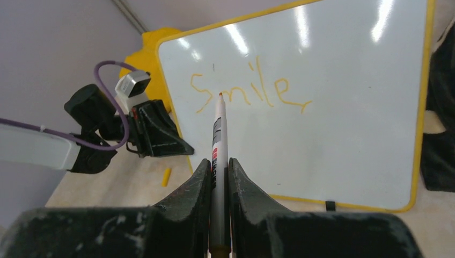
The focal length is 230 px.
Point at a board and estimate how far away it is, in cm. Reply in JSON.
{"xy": [315, 66], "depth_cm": 27.6}
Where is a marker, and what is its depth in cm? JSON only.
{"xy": [220, 222], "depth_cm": 10.1}
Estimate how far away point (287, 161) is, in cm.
34.6
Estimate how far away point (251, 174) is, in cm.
38.8
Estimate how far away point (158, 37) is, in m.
0.742
